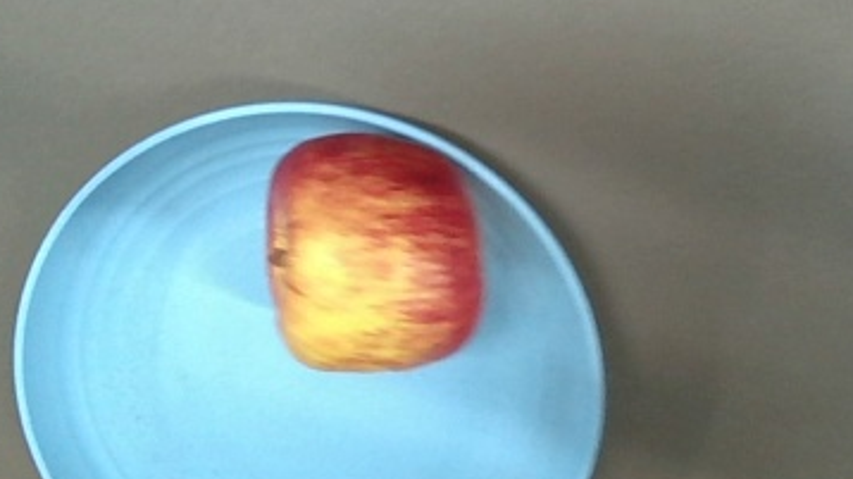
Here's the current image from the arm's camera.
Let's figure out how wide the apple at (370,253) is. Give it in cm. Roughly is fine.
I'd estimate 6 cm.
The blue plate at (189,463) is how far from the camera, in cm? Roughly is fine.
Maybe 34 cm.
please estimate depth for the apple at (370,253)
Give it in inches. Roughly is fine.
10 in, roughly.
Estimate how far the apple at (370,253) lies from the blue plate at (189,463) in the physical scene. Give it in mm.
About 140 mm.
